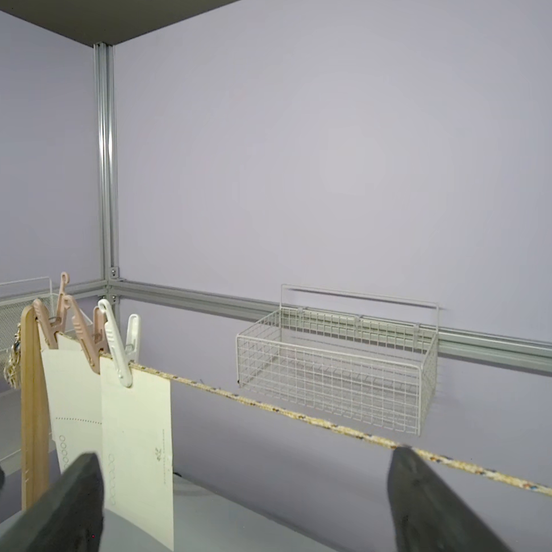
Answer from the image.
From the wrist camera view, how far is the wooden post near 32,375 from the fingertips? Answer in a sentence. The wooden post near 32,375 is 431 millimetres away.
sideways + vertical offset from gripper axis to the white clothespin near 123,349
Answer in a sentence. Move the gripper 107 millimetres left and 137 millimetres down.
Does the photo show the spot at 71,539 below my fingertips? Yes.
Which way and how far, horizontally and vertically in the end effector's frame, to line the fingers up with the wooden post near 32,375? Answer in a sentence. Aligning the claw with the wooden post near 32,375 in gripper coordinates takes 243 millimetres left and 229 millimetres down.
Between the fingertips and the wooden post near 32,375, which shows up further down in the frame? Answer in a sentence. The fingertips are further down in the frame.
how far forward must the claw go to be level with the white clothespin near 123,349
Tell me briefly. About 207 millimetres, forward only.
